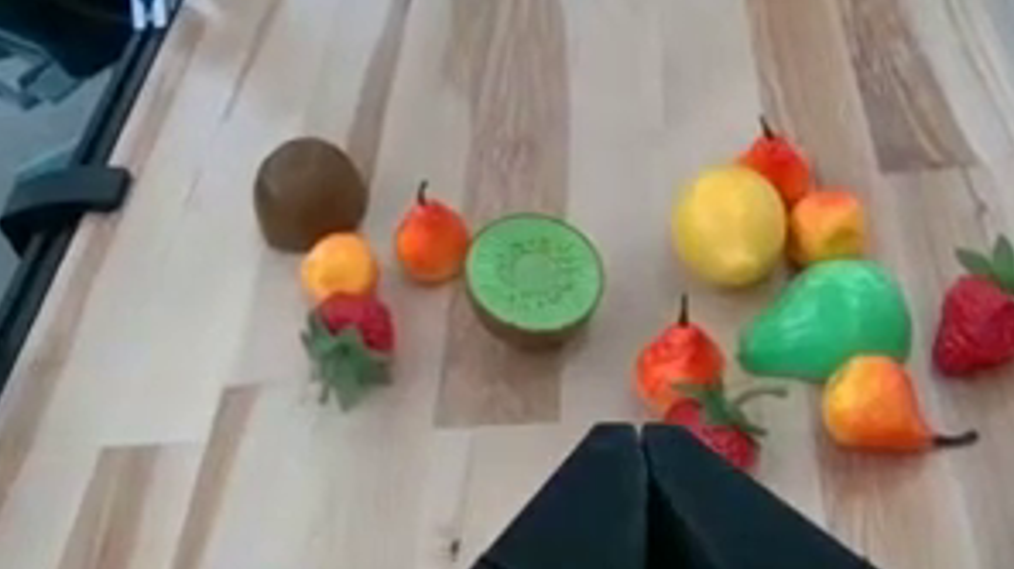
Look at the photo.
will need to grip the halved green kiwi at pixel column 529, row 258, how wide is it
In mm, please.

49 mm

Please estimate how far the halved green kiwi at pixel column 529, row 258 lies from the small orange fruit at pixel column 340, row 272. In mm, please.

78 mm

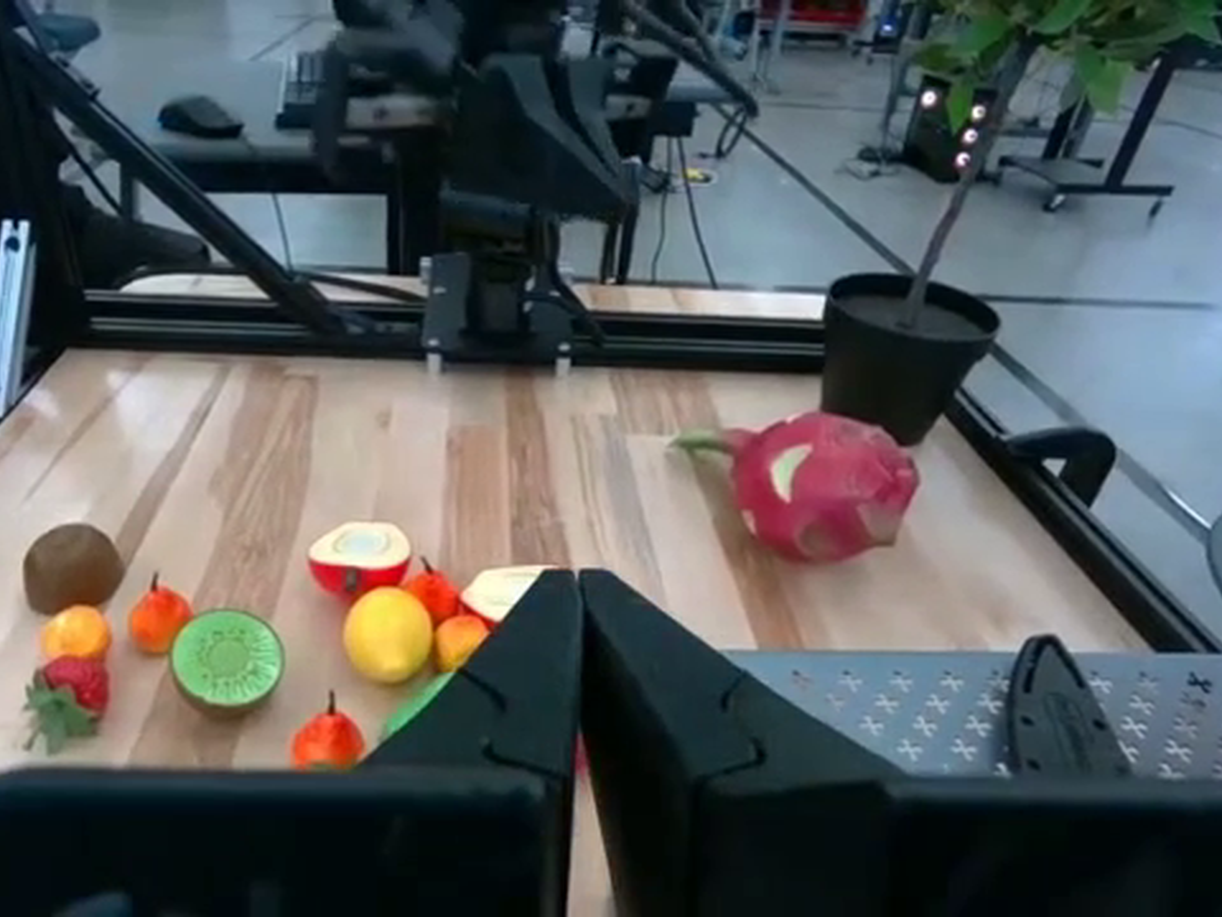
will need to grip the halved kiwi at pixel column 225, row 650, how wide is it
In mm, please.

47 mm

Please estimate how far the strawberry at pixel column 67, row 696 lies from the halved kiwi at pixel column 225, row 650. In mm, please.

68 mm

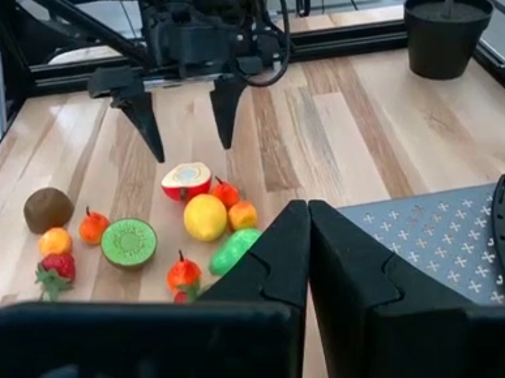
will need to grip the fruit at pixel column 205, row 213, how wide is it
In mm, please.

41 mm

